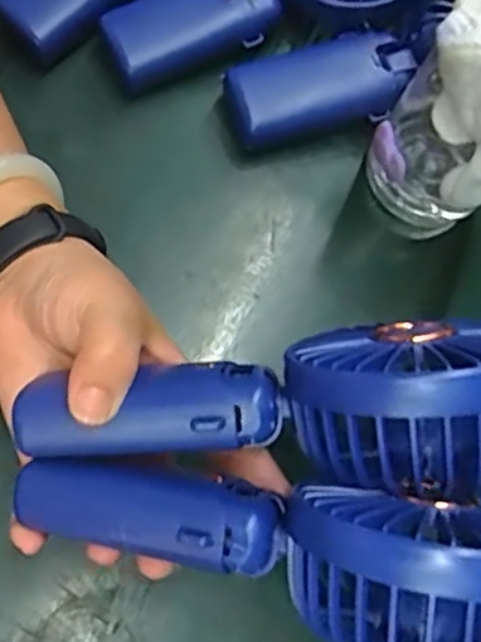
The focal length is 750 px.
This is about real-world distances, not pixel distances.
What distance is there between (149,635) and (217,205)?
210 mm

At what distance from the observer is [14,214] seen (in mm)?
311

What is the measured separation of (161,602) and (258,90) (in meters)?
0.250

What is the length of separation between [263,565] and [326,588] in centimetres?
3.3

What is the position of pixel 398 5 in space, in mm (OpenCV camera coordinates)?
(83, -167, 401)

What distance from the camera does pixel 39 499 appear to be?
269 millimetres

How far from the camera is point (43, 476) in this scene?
0.270 meters

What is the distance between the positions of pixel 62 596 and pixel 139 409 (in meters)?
0.129

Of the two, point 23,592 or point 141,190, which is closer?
point 23,592

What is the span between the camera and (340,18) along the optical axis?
0.399m

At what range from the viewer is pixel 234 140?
401mm

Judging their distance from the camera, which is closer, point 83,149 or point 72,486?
point 72,486

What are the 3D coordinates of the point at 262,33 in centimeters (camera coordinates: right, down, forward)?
(1.1, -15.3, 39.6)

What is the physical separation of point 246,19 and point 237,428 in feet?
0.774

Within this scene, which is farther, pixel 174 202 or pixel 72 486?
pixel 174 202

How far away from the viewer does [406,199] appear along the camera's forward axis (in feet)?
1.286

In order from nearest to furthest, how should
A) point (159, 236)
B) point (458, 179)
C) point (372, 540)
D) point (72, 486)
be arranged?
point (372, 540), point (72, 486), point (458, 179), point (159, 236)

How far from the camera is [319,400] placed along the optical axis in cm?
24.7

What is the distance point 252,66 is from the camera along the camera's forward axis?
0.386m

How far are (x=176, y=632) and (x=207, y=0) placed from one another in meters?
0.311

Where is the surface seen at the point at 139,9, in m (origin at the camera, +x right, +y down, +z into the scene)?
(-0.053, -0.163, 0.384)

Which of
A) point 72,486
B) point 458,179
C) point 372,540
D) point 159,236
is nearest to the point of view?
point 372,540

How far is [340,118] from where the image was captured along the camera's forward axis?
39.9 cm
